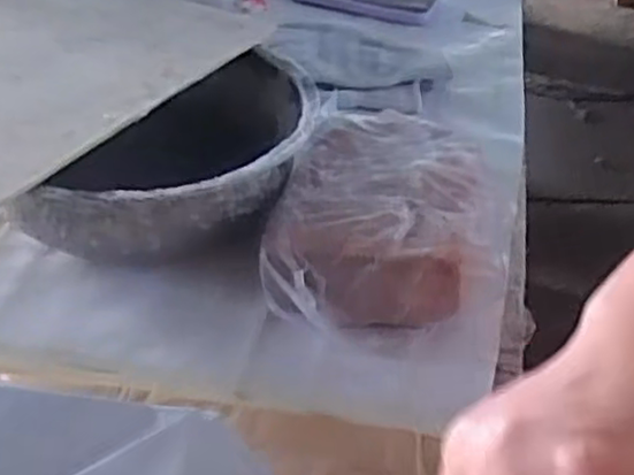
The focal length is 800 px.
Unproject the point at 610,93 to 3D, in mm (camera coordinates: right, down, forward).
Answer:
(780, -381, 2072)

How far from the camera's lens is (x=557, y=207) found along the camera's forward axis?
1.670m

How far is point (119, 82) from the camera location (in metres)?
0.519

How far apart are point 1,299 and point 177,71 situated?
18.2 cm

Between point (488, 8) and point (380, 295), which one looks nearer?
point (380, 295)

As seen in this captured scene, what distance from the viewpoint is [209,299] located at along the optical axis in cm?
48.6

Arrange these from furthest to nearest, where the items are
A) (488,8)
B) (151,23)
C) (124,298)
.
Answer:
(488,8) → (151,23) → (124,298)

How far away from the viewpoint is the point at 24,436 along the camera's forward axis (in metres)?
0.364

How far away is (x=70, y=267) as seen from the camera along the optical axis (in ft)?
1.635

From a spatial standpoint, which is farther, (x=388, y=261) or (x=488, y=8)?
(x=488, y=8)

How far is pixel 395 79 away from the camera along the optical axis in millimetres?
670

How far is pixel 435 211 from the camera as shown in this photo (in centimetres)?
45.2

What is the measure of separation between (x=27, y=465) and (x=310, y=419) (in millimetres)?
132

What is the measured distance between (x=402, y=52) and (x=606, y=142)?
131.9 cm

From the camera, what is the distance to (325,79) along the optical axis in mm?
668

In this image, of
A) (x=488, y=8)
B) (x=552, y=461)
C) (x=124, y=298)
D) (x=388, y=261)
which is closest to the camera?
(x=552, y=461)

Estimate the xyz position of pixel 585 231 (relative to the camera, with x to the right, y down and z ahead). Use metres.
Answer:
(0.524, -0.011, 1.528)

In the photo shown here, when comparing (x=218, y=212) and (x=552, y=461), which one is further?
(x=218, y=212)

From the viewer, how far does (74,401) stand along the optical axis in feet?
1.260

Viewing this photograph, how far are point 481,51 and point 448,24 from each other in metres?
0.070

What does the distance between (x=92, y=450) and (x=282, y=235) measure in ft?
0.486

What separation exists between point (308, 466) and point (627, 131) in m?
1.729

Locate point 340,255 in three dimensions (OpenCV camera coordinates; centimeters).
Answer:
(1.3, 1.0, 43.2)
